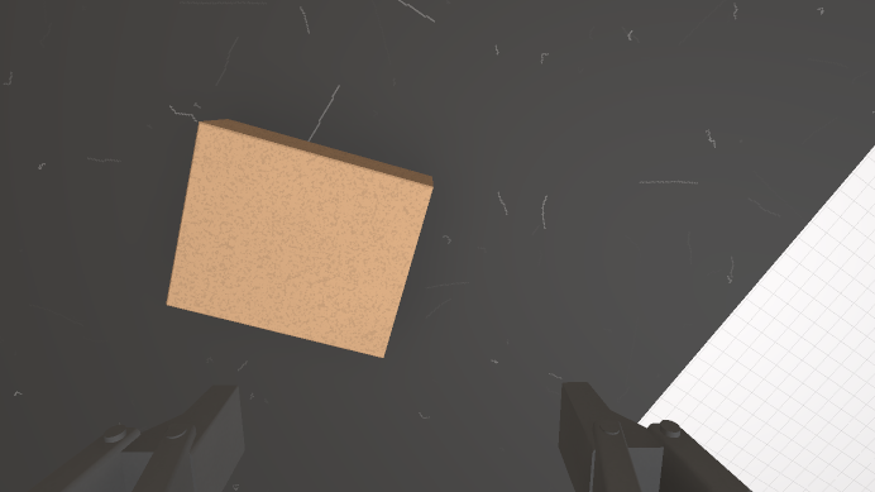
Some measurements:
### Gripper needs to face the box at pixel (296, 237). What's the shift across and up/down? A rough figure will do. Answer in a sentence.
It needs 56 millimeters left and 31 millimeters up.

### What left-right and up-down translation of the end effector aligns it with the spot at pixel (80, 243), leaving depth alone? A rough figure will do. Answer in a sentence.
The move is 184 millimeters left and 18 millimeters up.

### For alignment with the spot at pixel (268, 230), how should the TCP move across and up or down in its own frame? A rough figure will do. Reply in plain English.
Needs 69 millimeters left and 34 millimeters up to point at the spot at pixel (268, 230).

